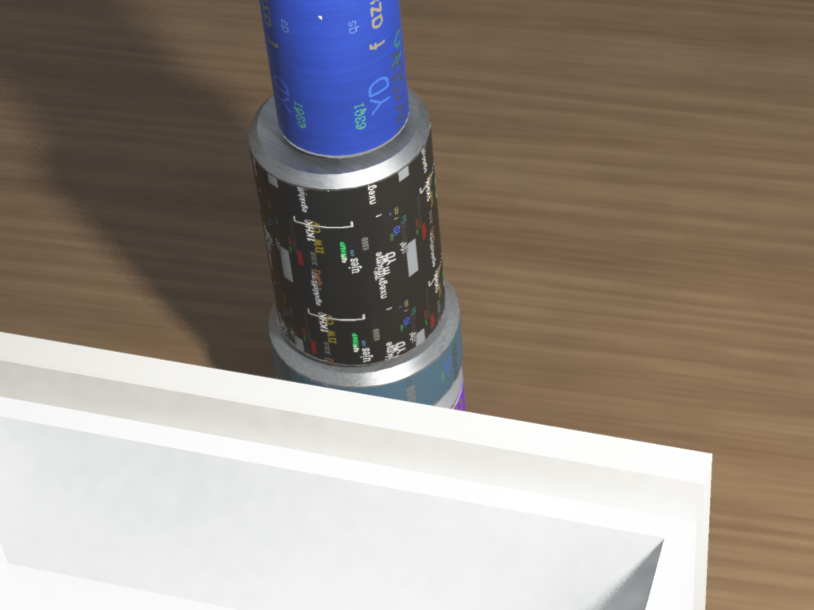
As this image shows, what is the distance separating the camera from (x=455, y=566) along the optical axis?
674 mm

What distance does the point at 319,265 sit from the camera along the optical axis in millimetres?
853

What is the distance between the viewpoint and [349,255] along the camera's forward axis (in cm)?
84.6

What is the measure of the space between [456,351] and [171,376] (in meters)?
0.271

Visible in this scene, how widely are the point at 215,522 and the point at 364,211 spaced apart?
0.590 feet

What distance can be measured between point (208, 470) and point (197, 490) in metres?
0.013

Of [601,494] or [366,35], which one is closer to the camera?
[601,494]

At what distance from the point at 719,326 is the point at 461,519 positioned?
1.211 ft

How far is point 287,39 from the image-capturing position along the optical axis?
78.6cm

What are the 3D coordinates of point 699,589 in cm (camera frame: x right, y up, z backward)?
(9.2, -9.0, -65.9)

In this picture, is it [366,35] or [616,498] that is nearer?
[616,498]

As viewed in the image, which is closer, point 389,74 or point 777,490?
point 389,74

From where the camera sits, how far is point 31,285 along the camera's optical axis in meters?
1.051

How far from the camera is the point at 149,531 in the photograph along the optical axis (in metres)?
0.711

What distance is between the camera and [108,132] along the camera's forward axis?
1131 mm

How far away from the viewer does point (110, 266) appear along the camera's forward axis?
3.466ft

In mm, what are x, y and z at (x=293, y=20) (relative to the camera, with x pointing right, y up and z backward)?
(-42, 106, -777)
